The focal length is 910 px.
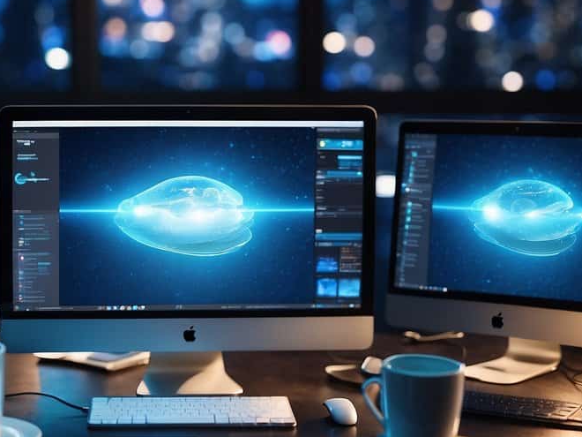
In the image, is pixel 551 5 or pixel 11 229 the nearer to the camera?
pixel 11 229

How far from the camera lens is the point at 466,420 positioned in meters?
1.54

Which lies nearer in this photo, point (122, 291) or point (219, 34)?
point (122, 291)

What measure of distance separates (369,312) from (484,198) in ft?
1.15

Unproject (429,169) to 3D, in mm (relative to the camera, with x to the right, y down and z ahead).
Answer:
(273, -96, 1831)

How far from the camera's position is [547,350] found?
1.91 metres

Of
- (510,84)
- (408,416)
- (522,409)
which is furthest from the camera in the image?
(510,84)

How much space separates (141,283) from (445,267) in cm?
61

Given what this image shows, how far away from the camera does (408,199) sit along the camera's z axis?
1.84 m

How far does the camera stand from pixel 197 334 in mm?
1616

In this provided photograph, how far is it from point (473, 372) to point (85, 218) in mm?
805

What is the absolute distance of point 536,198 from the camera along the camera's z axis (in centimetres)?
178

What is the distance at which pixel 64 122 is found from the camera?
62.7 inches

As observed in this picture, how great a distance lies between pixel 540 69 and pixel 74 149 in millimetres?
1689

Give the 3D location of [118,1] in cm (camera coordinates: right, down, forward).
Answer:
(-53, -66, 274)

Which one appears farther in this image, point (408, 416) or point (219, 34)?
point (219, 34)

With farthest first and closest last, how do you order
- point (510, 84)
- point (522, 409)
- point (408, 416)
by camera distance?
point (510, 84) > point (522, 409) > point (408, 416)

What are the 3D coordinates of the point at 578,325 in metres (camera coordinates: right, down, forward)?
(0.53, 0.20, 1.76)

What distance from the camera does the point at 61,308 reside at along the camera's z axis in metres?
1.58

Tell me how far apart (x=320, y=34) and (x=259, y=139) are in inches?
44.6

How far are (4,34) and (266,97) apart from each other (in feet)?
2.89

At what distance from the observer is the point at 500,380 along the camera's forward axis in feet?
5.80

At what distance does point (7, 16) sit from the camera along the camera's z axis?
2.83 metres
